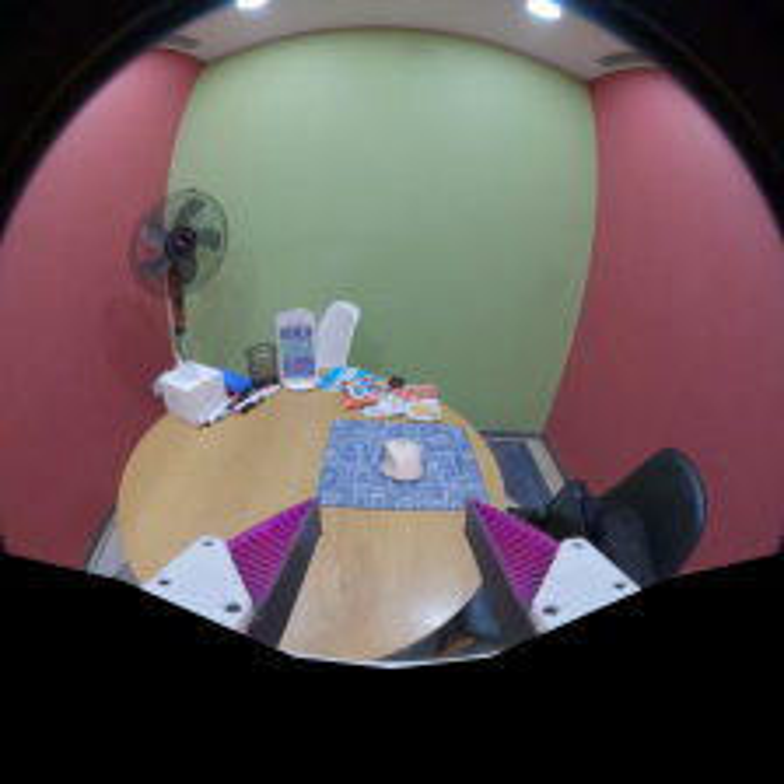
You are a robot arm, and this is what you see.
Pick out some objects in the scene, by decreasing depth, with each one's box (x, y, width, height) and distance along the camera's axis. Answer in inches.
1. white chair: [315, 301, 45, 70]; 49.0 in
2. snack packet: [322, 368, 60, 24]; 33.4 in
3. black electric fan: [130, 189, 98, 171]; 32.5 in
4. snack packet: [392, 385, 46, 17]; 31.7 in
5. snack packet: [364, 392, 42, 24]; 29.7 in
6. snack packet: [343, 378, 35, 32]; 29.6 in
7. snack packet: [406, 399, 35, 21]; 29.3 in
8. white sign stand: [276, 308, 42, 84]; 28.8 in
9. white tissue box: [158, 364, 70, 60]; 22.8 in
10. beige computer mouse: [382, 438, 42, 42]; 20.9 in
11. blue patterned placemat: [318, 420, 172, 91]; 20.8 in

